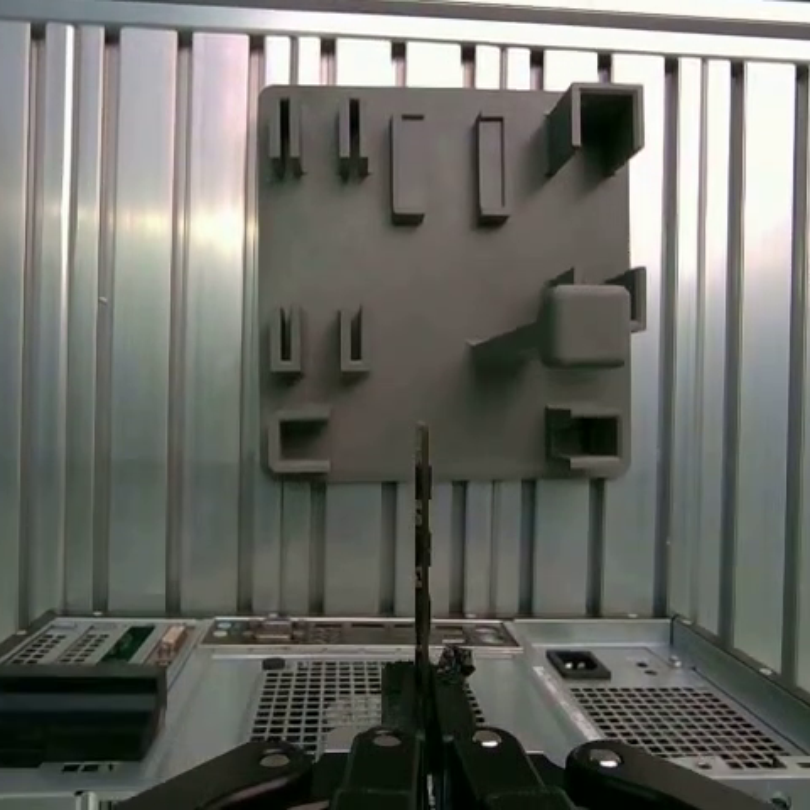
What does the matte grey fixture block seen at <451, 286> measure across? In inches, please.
7.9
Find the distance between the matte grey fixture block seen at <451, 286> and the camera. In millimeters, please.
369
